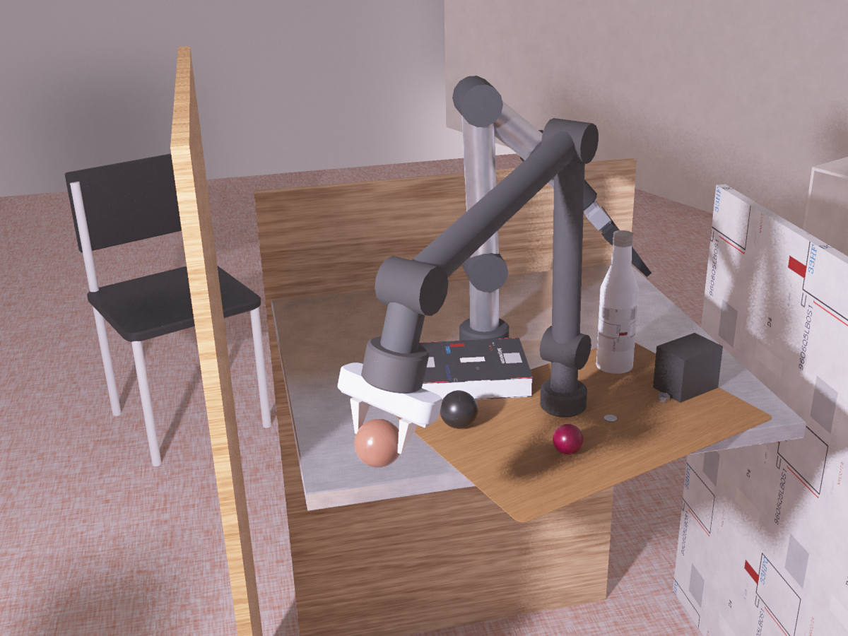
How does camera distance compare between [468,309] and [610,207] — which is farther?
[610,207]

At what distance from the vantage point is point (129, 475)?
2978 millimetres

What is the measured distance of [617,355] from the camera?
5.143 feet

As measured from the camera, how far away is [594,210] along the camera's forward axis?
159.3 centimetres

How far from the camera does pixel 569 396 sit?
144.9cm

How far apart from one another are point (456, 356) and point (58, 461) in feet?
6.39

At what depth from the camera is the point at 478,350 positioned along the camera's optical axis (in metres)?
1.60

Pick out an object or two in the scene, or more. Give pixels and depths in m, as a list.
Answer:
- bottle [617, 309]: 1.533 m
- block [687, 367]: 1.470 m

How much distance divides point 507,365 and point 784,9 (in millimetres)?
3520

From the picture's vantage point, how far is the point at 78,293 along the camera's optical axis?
4273 millimetres

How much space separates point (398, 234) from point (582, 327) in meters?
0.41

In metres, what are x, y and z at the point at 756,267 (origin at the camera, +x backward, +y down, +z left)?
(-1.883, -0.098, -0.644)

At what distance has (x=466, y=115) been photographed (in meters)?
1.48

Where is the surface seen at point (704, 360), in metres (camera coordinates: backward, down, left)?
(-1.488, 0.065, -0.430)

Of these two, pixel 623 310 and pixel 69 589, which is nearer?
pixel 623 310

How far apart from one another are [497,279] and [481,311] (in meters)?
0.07

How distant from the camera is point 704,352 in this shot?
1.48 metres

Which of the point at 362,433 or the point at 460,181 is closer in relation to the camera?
the point at 362,433
